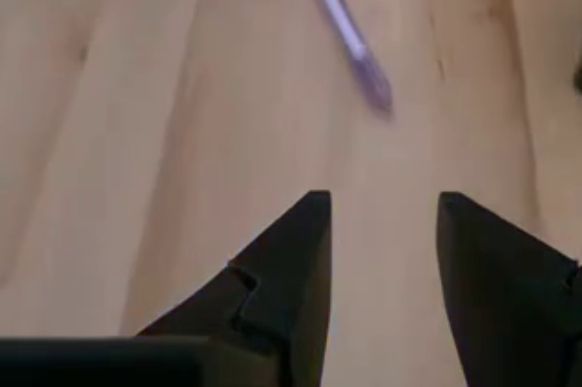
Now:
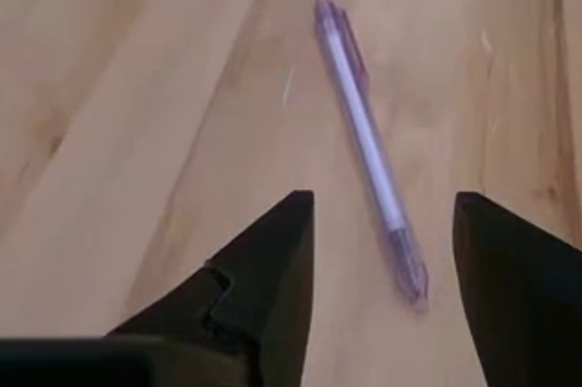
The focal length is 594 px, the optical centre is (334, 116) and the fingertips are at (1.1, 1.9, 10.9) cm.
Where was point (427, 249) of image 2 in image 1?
[389, 69]
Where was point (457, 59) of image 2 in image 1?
out of view
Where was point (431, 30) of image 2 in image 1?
out of view
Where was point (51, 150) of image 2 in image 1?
[81, 59]
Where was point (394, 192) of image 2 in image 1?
[357, 33]
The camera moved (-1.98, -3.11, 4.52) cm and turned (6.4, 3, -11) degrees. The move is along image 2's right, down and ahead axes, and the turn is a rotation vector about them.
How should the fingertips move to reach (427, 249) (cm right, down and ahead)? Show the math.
Same point in image 1: (389, 69)
Lens distortion: small
Corrected for the turn = (389, 69) rotated by (-6.4, -3, 11) degrees = (359, 143)
Parallax in y = 143 − 249 = -106 px
Pixels from centre = 143 − 116 = 27 px
Depth = (focal length × move down − pixels from centre × move ahead) ÷ parallax = (594 × (-3.11) − 27 × 4.52) ÷ (-106) = (-1847.34 − 122.04) ÷ (-106) = -1969.38 ÷ (-106) = 18.6 cm
Right of the camera = (x − centre x) × depth ÷ focal length = (427 − 334) × 18.6 ÷ 594 = 2.9 cm
Down from the camera = (y − centre y) × depth ÷ focal length = (249 − 116) × 18.6 ÷ 594 = 4.2 cm
From the fingertips = (right, down, depth) − fingertips = (2.9, 4.2, 18.6) − (1.1, 1.9, 10.9) = (1.8, 2.3, 7.7) cm
Between the fingers? no
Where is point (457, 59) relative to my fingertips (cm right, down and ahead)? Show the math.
Same point in image 1: out of view, so can't triangulate
Depth by eye ≈ 24.6 cm
Right of the camera = (x − centre x) × depth ÷ focal length = (457 − 334) × 24.6 ÷ 594 = 5.1 cm
Down from the camera = (y − centre y) × depth ÷ focal length = (59 − 116) × 24.6 ÷ 594 = -2.4 cm
From the fingertips = (right, down, depth) − fingertips = (5.1, -2.4, 24.6) − (1.1, 1.9, 10.9) = (4.0, -4.3, 13.7) cm
Between the fingers? no
